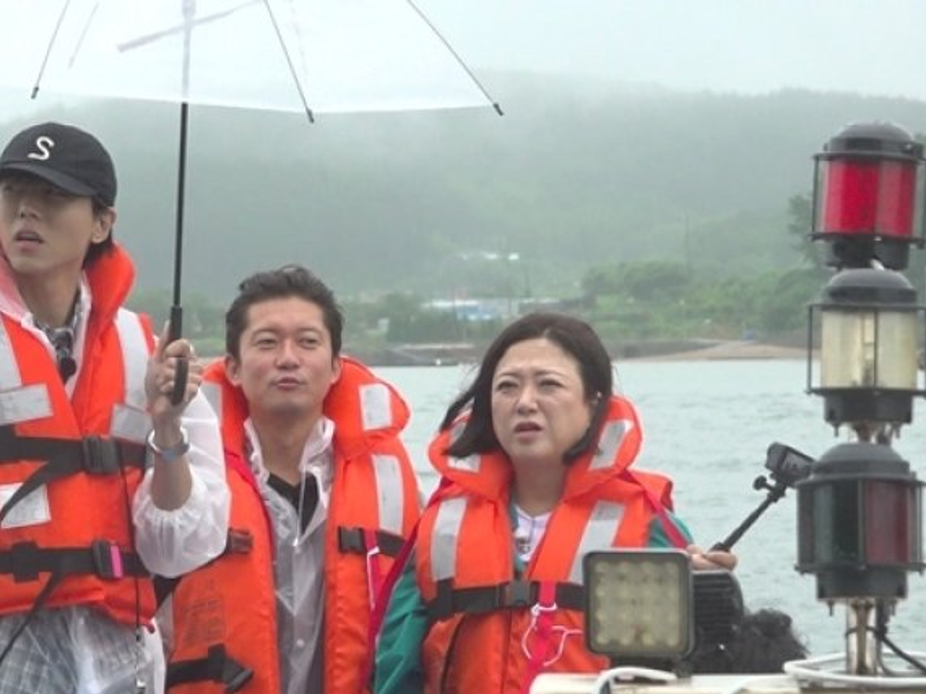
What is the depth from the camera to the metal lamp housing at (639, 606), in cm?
312.7
